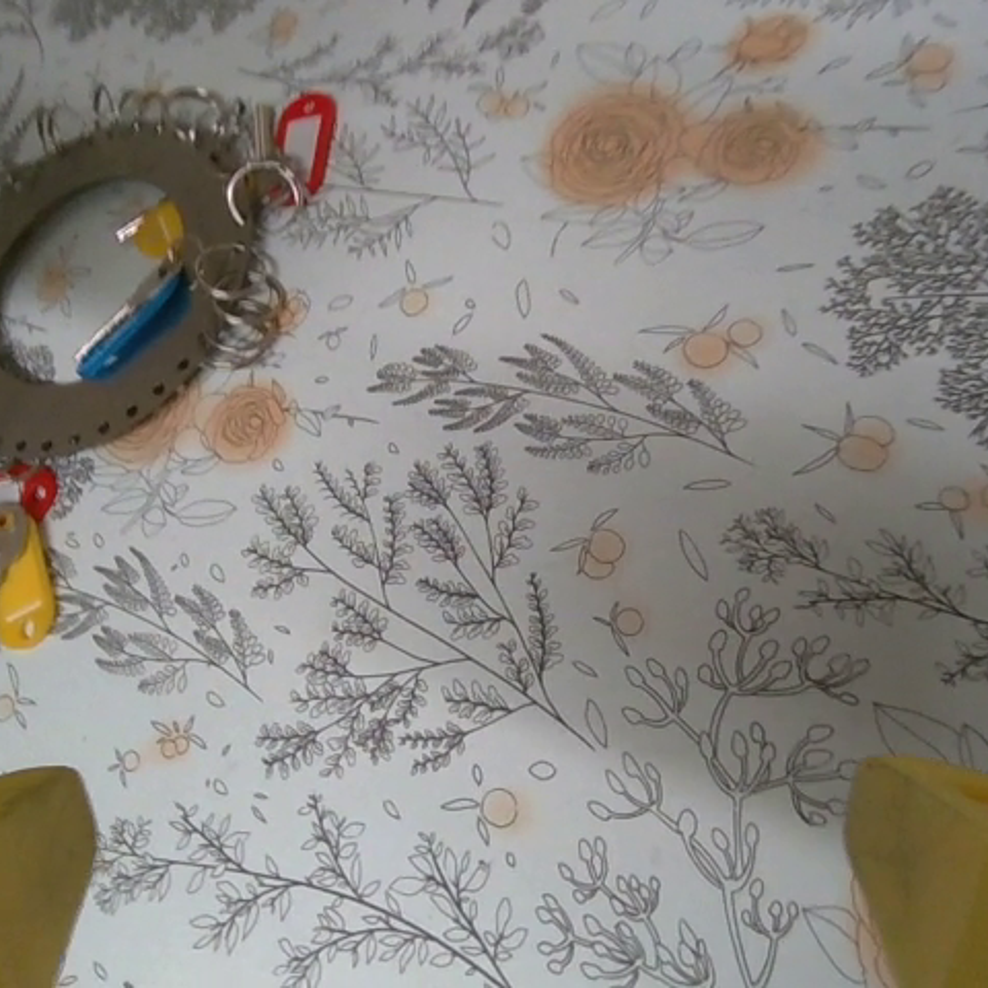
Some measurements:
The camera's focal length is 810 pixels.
Q: How far is the red tag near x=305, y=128 from the fingertips along the camera's axes (x right, y up, z forward)? Express x, y, z in inches as the signed offset from the fingertips to it.
A: (-2.3, 6.6, 7.7)
Q: position of the blue-tagged key wrt camera, x right, y up, z forward, units inches?
A: (-4.0, 2.6, 10.6)
